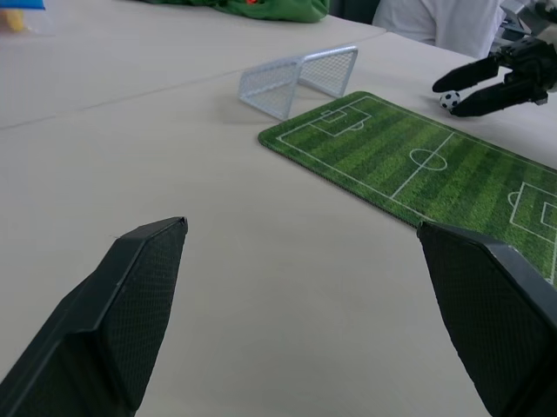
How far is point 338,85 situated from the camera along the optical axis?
1.354 feet

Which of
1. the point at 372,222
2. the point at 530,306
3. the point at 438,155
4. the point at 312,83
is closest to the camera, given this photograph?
the point at 530,306

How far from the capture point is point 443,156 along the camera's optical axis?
32.4cm

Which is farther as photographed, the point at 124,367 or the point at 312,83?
the point at 312,83

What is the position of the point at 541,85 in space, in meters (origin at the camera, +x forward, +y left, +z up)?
(0.350, -0.272, 0.129)

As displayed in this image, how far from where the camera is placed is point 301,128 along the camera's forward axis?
0.324 m

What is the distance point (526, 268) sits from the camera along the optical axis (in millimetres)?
67

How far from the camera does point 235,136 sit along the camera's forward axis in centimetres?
30.3

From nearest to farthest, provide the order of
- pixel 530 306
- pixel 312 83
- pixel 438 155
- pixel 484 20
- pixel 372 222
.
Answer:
pixel 530 306 → pixel 372 222 → pixel 438 155 → pixel 312 83 → pixel 484 20

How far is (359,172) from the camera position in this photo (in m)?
0.280

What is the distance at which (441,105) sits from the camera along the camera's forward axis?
425mm

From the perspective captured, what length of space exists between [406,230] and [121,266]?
0.208 m

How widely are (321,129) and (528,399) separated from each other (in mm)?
289

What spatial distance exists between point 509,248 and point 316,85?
375 mm

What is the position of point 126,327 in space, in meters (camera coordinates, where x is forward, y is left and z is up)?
(0.063, 0.028, -0.022)

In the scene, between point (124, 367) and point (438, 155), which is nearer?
point (124, 367)

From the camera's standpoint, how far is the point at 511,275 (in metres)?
0.065

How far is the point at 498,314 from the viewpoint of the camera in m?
0.066

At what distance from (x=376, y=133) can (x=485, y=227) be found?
143mm

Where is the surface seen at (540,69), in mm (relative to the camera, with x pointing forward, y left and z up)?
(346, -268, 143)

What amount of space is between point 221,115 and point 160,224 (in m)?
0.257

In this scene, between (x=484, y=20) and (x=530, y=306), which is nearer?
(x=530, y=306)

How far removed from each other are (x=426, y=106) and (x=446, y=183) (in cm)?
18.4
